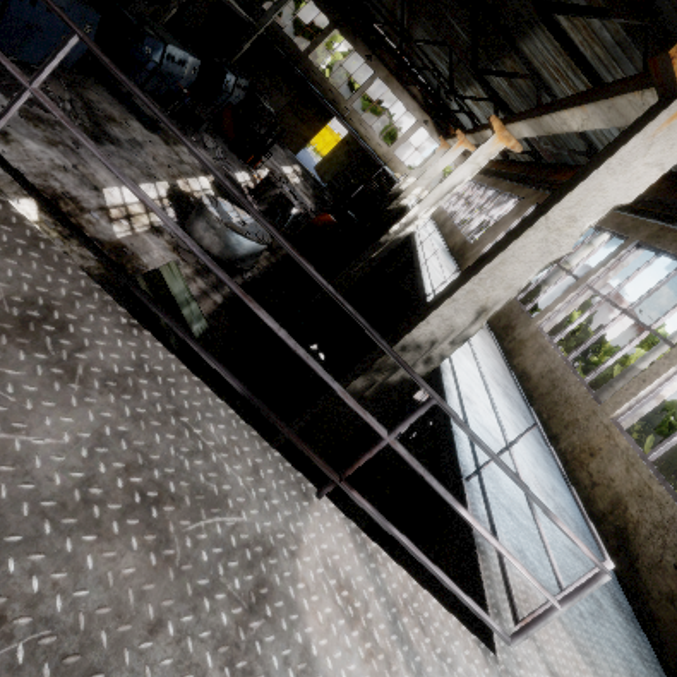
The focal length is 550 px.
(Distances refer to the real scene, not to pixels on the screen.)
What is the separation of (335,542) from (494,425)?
160 inches

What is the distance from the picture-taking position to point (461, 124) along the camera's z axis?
1332 inches

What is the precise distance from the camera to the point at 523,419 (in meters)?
7.74

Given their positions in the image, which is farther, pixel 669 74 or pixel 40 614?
pixel 669 74

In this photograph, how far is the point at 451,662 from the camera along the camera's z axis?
2320 mm

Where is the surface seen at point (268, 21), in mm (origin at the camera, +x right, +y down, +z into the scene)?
(-3987, -18468, 30587)

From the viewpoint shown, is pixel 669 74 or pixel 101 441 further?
pixel 669 74

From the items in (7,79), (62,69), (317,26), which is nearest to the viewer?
(7,79)

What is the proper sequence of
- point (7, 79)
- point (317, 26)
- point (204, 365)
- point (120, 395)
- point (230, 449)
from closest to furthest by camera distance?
point (120, 395) → point (230, 449) → point (204, 365) → point (7, 79) → point (317, 26)

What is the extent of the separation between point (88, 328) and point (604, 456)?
651cm

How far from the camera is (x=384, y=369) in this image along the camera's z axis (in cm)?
576

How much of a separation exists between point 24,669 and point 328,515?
129 centimetres

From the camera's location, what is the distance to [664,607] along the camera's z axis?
485 centimetres

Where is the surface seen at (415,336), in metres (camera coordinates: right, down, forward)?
(0.82, -0.04, 5.61)

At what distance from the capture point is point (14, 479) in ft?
4.75

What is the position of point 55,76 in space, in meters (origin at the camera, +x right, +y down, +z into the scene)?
(-6.72, -6.37, 13.33)

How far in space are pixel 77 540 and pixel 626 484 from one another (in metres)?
6.23

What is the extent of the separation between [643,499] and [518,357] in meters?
4.92

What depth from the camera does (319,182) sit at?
36.6 m

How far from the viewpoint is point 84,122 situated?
13.9 m

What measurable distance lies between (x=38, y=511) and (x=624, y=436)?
6974mm

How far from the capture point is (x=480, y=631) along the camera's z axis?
9.77 ft

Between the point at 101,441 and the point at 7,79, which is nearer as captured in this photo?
the point at 101,441
